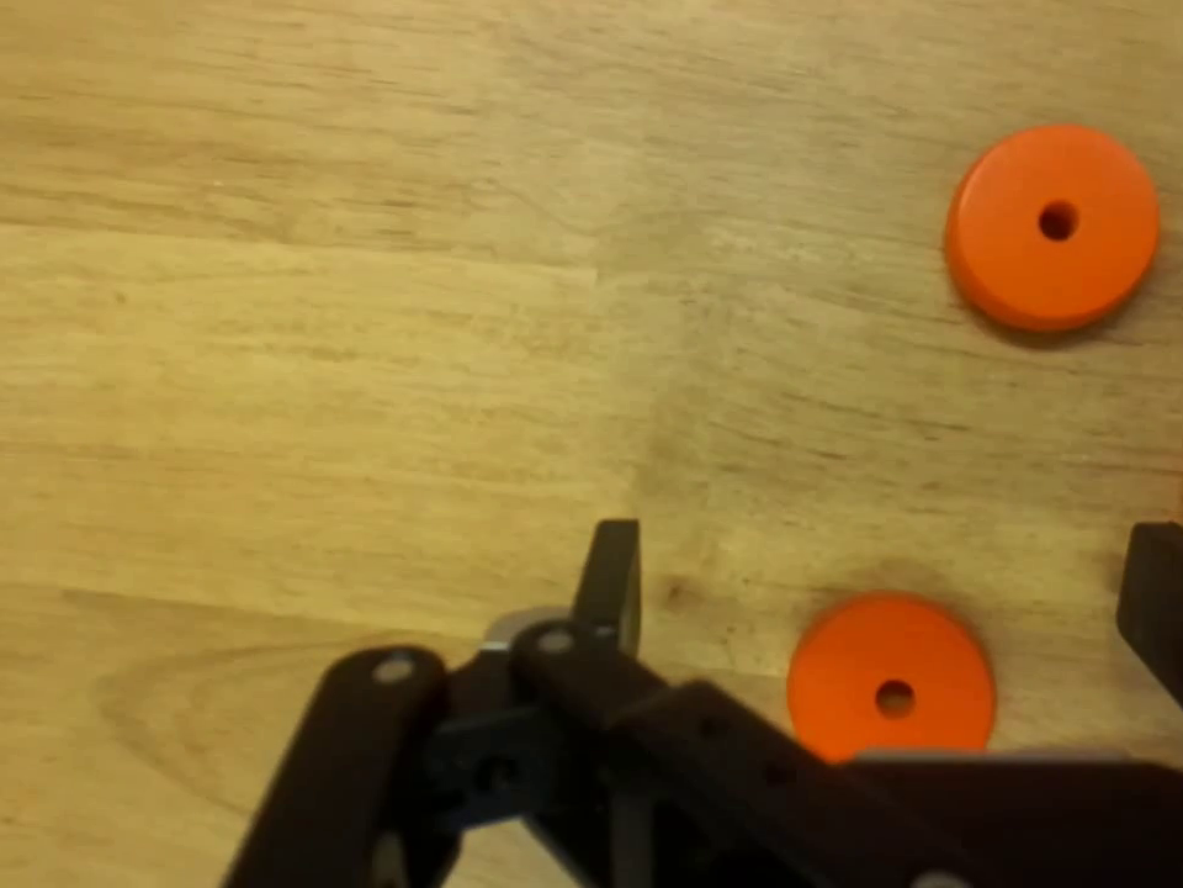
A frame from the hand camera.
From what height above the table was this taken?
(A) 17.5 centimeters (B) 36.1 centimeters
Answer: (A)
